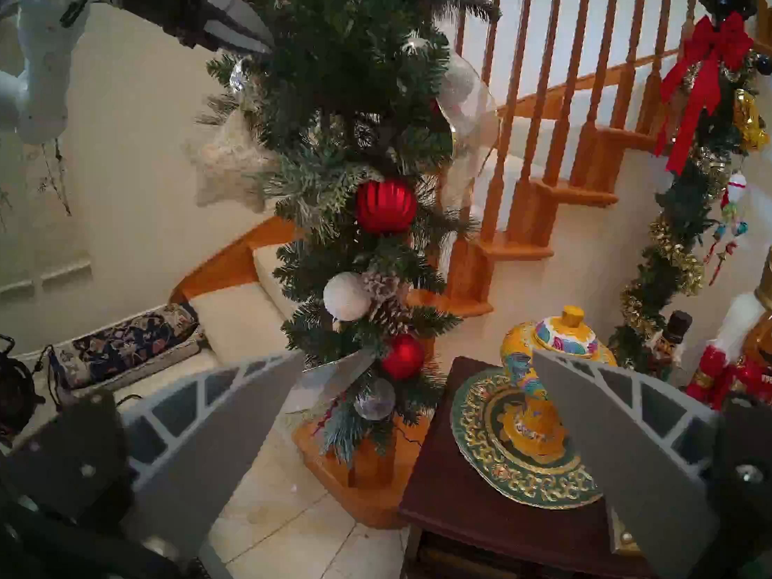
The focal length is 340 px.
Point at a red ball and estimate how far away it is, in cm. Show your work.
Location: (385, 205)
Endpoints: (356, 206), (417, 206)
Apparent size = 417 - 356 = 61 px
True size: about 7.2 cm
Depth = focal length * true size / apparent size = 340 * 7.2 / 61 = 40.1 cm
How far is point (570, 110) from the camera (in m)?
0.946
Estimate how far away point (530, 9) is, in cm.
82.2
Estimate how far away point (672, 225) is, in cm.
85.6
